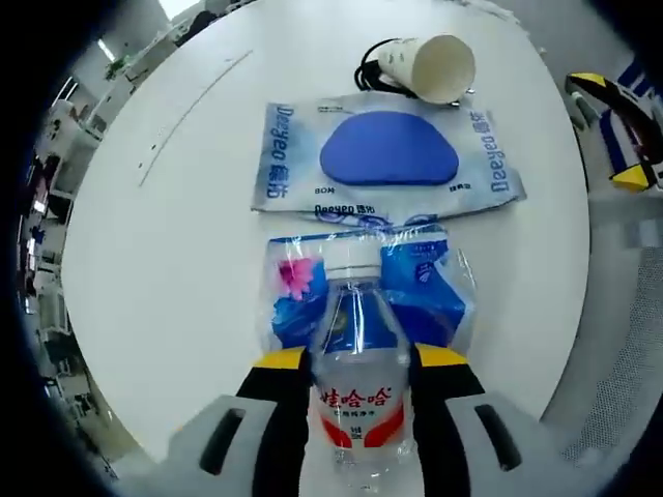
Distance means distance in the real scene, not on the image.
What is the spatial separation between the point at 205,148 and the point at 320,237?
178 mm

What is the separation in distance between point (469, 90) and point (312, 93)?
0.188 meters

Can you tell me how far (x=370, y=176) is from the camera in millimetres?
154

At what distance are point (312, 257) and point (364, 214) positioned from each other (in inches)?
1.86

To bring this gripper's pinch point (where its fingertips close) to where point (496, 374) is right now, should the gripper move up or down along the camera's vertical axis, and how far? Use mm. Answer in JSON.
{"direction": "down", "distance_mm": 51}

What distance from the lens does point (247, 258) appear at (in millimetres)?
158

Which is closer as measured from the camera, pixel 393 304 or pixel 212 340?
pixel 393 304

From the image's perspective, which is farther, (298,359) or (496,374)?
(496,374)

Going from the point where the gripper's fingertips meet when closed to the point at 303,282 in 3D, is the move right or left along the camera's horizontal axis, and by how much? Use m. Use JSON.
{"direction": "left", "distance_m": 0.031}

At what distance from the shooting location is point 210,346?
148 millimetres

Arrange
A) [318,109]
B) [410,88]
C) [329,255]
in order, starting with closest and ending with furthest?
[329,255] < [410,88] < [318,109]

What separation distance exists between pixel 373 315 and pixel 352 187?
0.097 m

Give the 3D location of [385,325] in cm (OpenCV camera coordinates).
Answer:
(1.6, 3.4, 10.3)

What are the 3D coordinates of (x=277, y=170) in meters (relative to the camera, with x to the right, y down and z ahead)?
(-0.059, -0.065, 0.151)

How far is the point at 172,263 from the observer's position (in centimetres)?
16.1

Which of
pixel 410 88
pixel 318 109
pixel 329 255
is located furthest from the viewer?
pixel 318 109

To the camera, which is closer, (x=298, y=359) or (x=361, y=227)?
(x=298, y=359)

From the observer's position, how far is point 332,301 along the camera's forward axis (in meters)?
0.110

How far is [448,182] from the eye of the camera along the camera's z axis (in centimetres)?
15.7

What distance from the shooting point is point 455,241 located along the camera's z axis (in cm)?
15.6

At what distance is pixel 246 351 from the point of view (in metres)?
0.147

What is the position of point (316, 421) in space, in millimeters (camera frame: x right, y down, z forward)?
(-30, 133, 137)

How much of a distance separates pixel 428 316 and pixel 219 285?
160 millimetres

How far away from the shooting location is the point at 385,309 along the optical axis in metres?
0.108

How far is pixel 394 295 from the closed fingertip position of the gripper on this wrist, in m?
0.038

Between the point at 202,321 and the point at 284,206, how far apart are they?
0.406ft

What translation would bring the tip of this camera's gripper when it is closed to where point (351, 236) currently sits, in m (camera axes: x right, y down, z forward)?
(0.001, -0.063, 0.026)
